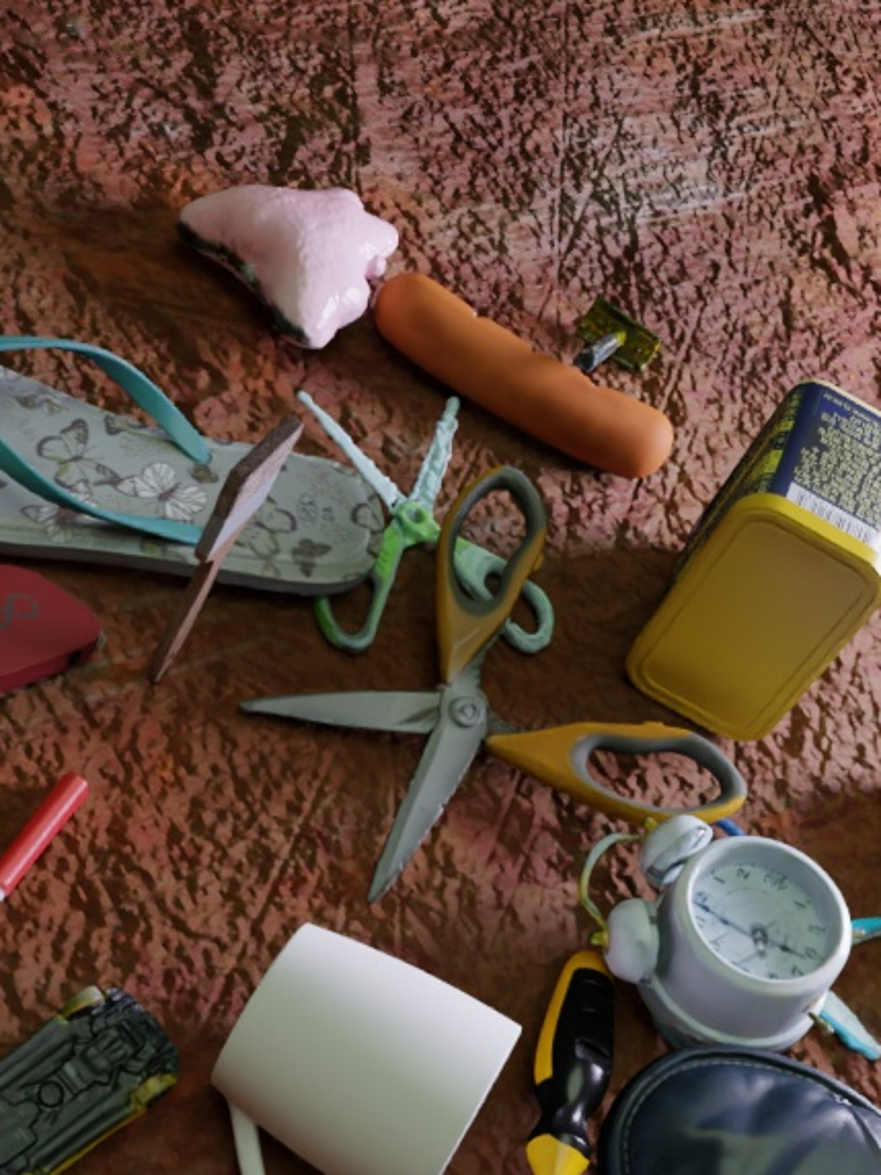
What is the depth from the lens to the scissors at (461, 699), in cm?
82.5
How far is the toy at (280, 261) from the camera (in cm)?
92.3
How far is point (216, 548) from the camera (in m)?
0.735
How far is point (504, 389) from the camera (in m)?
0.917
